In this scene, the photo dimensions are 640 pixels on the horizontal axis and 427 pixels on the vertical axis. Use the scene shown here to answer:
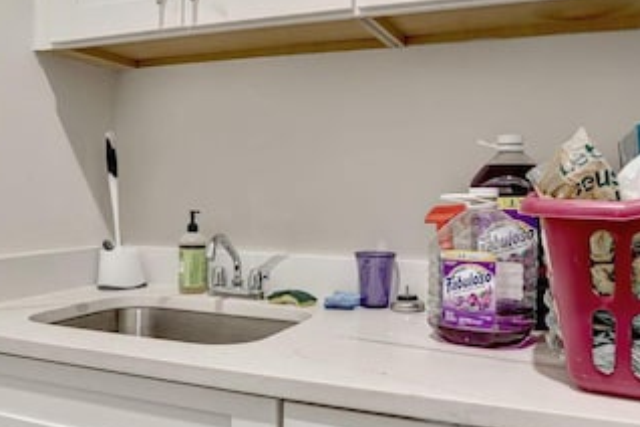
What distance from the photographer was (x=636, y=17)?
3.92ft

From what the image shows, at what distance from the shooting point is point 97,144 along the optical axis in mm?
1678

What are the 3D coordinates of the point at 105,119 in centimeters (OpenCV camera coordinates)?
(-61, -27, 171)

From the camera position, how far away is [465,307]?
3.22 ft

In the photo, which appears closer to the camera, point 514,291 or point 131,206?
point 514,291

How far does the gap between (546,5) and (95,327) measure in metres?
1.22

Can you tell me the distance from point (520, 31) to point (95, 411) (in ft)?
3.68

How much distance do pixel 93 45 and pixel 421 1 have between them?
2.59ft

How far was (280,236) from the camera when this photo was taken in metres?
1.55

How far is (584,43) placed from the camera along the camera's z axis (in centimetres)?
127

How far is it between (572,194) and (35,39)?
1.29m

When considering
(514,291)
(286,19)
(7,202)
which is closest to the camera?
(514,291)

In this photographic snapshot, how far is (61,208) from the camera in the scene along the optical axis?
1.57 meters

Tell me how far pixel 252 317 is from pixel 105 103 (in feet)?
2.53

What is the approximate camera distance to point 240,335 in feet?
4.68

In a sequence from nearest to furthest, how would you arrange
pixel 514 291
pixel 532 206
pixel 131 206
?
pixel 532 206 → pixel 514 291 → pixel 131 206

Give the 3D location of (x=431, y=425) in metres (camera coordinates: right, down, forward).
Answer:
(0.14, 0.27, 0.79)

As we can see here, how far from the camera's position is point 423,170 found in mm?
1400

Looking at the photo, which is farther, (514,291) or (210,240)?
(210,240)

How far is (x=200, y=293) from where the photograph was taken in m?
1.55

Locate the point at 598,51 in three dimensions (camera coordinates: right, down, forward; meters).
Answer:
(0.59, -0.34, 1.26)

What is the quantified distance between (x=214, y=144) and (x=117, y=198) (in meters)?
0.32

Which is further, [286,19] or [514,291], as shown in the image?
[286,19]
